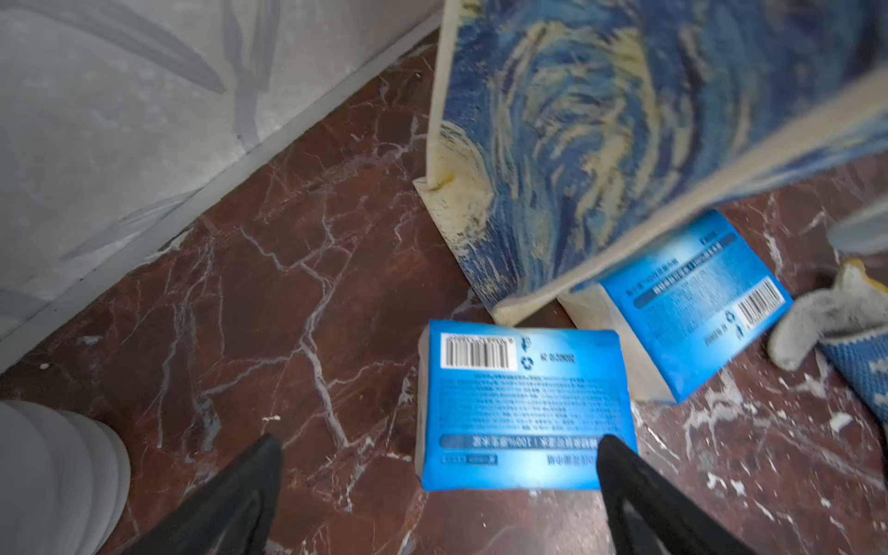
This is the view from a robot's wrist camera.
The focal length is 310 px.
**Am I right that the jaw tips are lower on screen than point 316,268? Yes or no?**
yes

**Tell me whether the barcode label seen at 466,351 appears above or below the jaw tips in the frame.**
above

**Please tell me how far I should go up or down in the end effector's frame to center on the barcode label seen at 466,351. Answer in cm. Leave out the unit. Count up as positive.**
-3.7

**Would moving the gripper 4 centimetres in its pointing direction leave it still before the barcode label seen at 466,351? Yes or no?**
yes

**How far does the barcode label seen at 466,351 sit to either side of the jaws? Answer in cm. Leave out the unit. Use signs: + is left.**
-1.5

